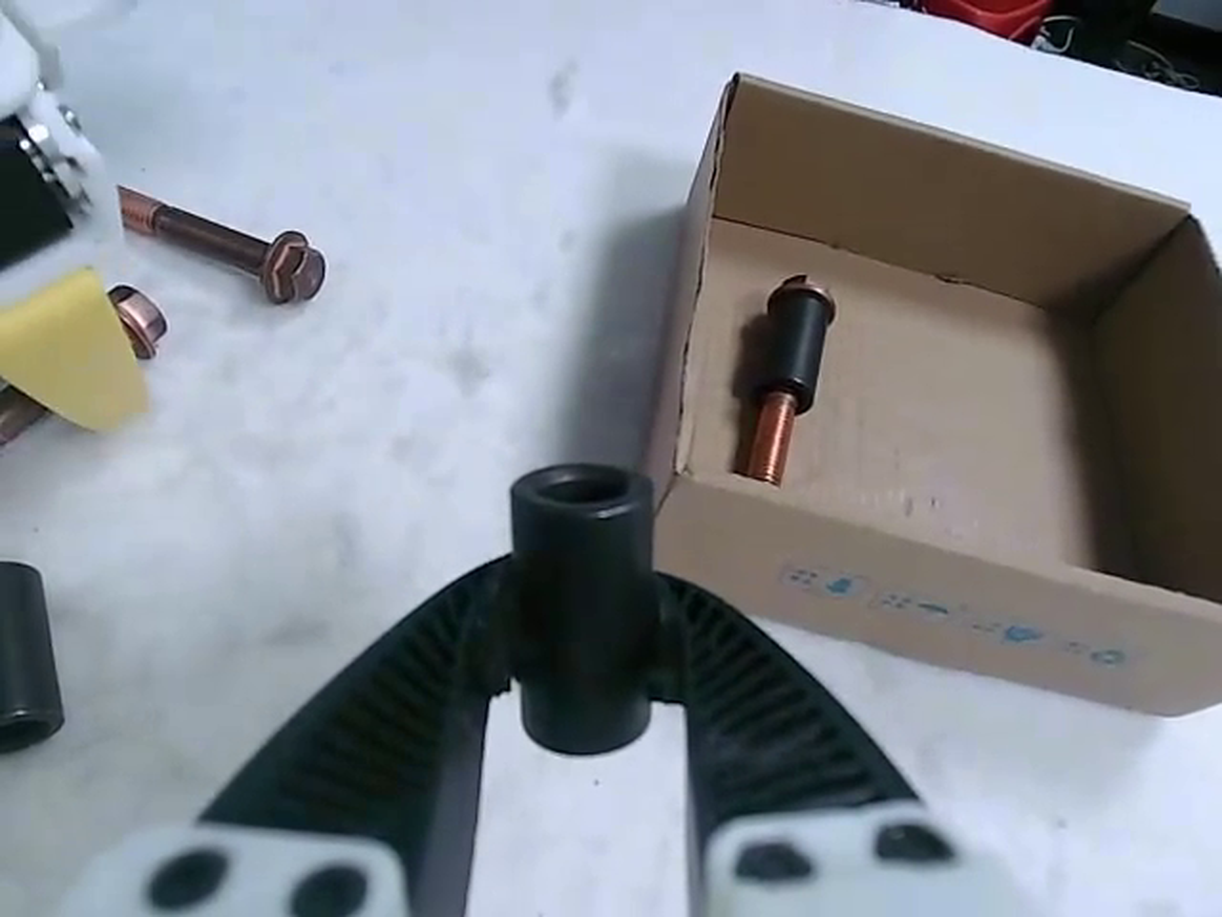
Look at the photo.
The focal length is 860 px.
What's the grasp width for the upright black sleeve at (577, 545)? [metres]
0.022

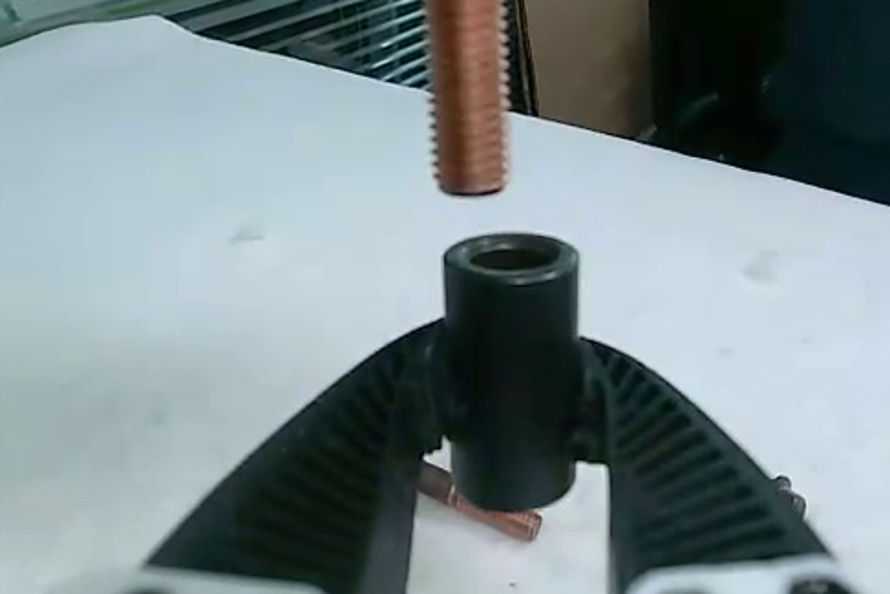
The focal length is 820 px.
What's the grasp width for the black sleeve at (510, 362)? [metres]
0.020

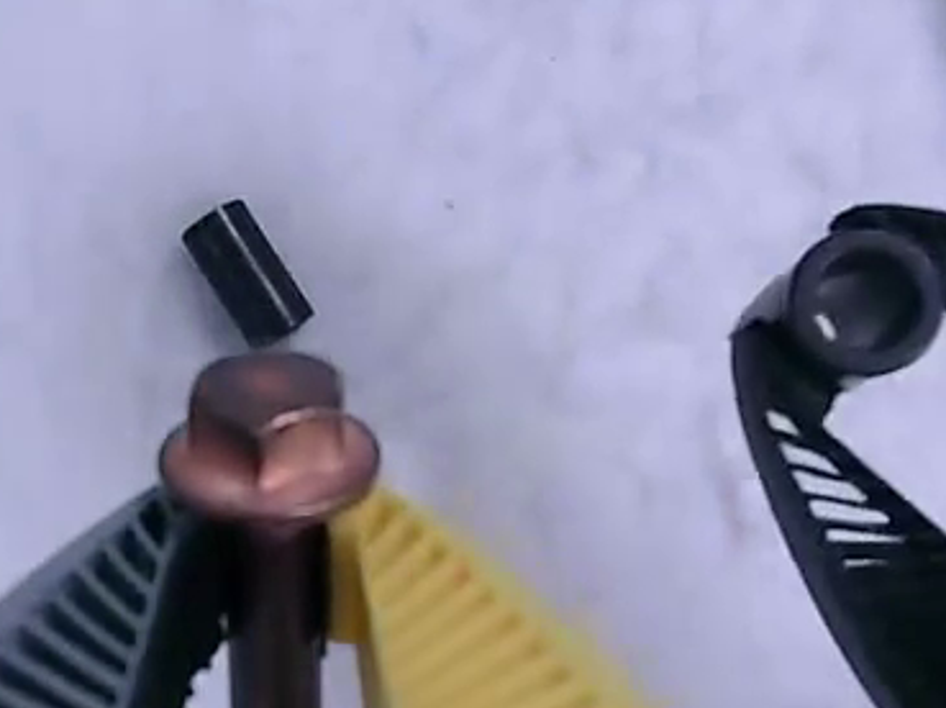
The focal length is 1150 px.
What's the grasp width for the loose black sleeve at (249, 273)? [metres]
0.017

